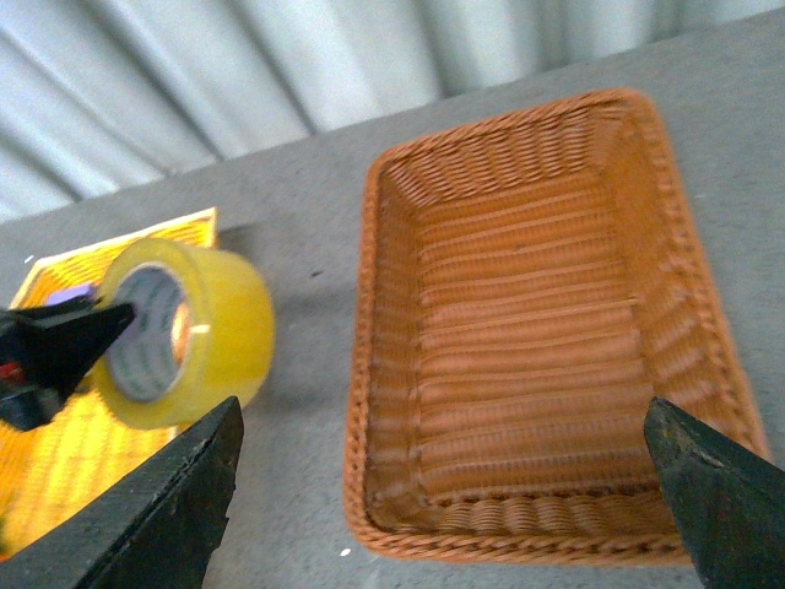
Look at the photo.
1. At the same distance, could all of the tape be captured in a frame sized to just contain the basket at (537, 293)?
yes
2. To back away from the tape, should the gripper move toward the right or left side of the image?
right
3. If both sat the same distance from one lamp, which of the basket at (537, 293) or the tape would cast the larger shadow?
the basket
